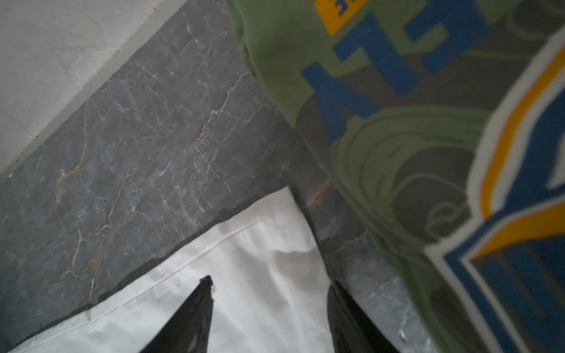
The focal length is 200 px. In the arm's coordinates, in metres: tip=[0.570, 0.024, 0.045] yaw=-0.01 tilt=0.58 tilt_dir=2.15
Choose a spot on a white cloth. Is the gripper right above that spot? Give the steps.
White cloth: pixel (257, 254)
Where the gripper would land: (291, 266)
Offset right in the image ≈ -0.022 m
Offset up in the image ≈ 0.005 m
Image right, in the arm's axes = (cos(yaw), sin(yaw)) = (cos(-0.01), sin(-0.01)) = (1.000, -0.010)
Image up, in the arm's axes = (-sin(yaw), cos(yaw)) = (0.010, 1.000)
Move = offset right × image right + offset up × image up = -0.022 × (1.000, -0.010) + 0.005 × (0.010, 1.000) = (-0.022, 0.005) m
New position = tip + move = (0.570, 0.024) + (-0.022, 0.005) = (0.548, 0.029) m
Distance to move = √((-0.022)² + 0.005²) = 0.023 m
Lined up (within 0.02 m)? 0.023 ≥ 0.02, so no
